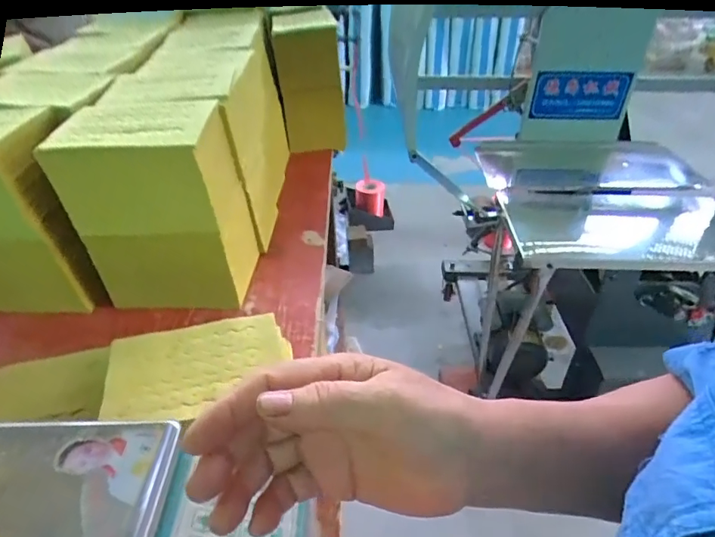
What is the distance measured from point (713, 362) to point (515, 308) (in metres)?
1.069

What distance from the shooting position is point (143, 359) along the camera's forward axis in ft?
1.500

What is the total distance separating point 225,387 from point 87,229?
0.245 meters

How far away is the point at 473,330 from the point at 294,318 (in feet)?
3.271

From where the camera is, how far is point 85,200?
498 mm

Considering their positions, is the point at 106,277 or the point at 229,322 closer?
the point at 229,322

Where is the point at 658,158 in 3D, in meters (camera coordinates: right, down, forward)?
(0.825, -0.301, 1.313)

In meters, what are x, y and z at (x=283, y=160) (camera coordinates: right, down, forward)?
(-0.123, -0.180, 0.802)

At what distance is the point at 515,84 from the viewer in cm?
146.5

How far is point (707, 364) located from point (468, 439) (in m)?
0.199

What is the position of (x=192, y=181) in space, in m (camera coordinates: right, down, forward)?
(-0.165, -0.087, 0.479)

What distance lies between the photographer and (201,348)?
47.2 centimetres

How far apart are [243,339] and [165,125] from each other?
23.7 centimetres

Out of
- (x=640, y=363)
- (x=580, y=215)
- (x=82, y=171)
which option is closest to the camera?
(x=82, y=171)

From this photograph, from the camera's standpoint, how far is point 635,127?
180.1 centimetres

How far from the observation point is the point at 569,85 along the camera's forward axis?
1.284 m

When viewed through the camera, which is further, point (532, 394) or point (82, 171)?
point (532, 394)

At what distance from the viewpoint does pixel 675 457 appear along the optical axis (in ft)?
0.662

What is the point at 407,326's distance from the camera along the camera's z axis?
1.852 m

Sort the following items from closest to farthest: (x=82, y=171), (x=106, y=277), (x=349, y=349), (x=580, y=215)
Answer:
(x=82, y=171) → (x=106, y=277) → (x=580, y=215) → (x=349, y=349)

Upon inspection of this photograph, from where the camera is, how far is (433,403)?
0.736ft

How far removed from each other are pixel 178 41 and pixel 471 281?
130.1cm

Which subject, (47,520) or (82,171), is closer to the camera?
(47,520)
